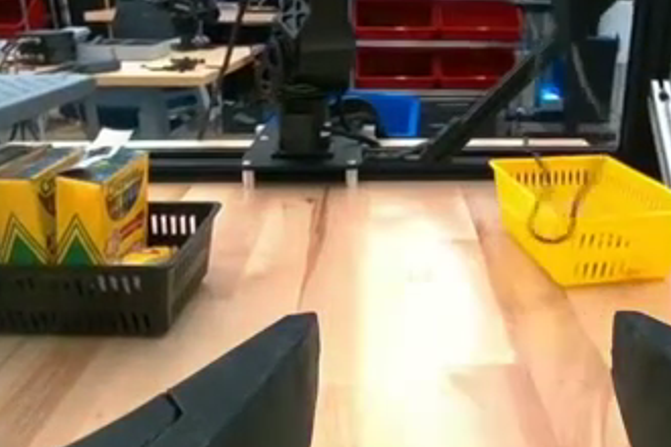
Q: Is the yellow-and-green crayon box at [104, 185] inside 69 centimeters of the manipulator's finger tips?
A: yes
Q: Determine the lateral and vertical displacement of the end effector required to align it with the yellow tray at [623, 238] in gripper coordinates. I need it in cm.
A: In the gripper's frame, pointing the fingers straight at the yellow tray at [623, 238] calls for a shift of 13.7 centimeters right and 10.6 centimeters down.
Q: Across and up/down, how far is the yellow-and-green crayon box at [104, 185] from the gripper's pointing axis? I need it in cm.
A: The gripper should go 18.6 centimeters left and 4.8 centimeters down.
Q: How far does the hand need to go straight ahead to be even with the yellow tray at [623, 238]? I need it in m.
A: 0.334 meters ahead.
